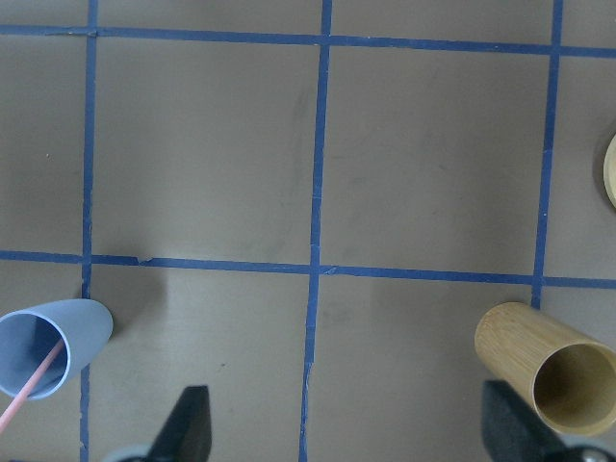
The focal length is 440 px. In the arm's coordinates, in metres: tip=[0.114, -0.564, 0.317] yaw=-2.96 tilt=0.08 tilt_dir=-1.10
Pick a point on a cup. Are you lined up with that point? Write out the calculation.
Cup: pixel (47, 341)
Where the gripper would land: (329, 281)
Error right in the picture ≈ -0.292 m
Error up in the picture ≈ -0.056 m
Picture right, in the arm's axes = (cos(yaw), sin(yaw)) = (cos(-2.96), sin(-2.96)) = (-0.984, -0.181)
Picture up, in the arm's axes = (-sin(yaw), cos(yaw)) = (0.181, -0.984)
Move = error right · picture right + error up · picture up = -0.292 · (-0.984, -0.181) + (-0.056) · (0.181, -0.984) = (0.277, 0.108) m
New position = tip + move = (0.114, -0.564) + (0.277, 0.108) = (0.391, -0.456) m
Distance to move = √(0.277² + 0.108²) = 0.297 m
Lined up (within 0.02 m)? 0.297 ≥ 0.02, so no
